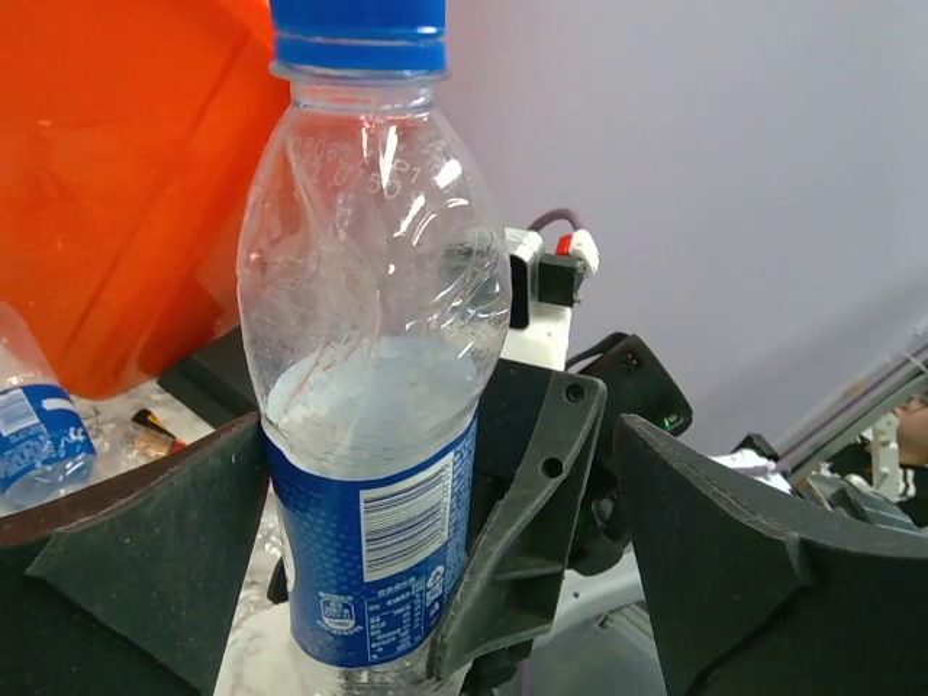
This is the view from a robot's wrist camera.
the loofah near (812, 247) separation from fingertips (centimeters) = no loofah in this image
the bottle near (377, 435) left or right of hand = left
